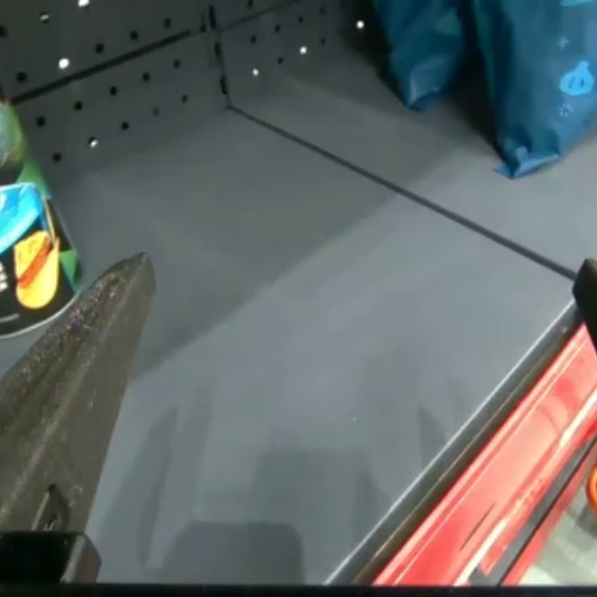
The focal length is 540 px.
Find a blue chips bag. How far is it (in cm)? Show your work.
Pixel: (430, 40)
Endpoints: (391, 54), (470, 48)
Size in the image = √((470 − 391)² + (54 − 48)²) = 79 px
Real size ≈ 5.6 cm
Depth = focal length × real size / size in the image = 540 × 5.6 / 79 = 38.3 cm
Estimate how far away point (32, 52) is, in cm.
32.4
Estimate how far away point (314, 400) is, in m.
0.232
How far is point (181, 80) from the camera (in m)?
0.401
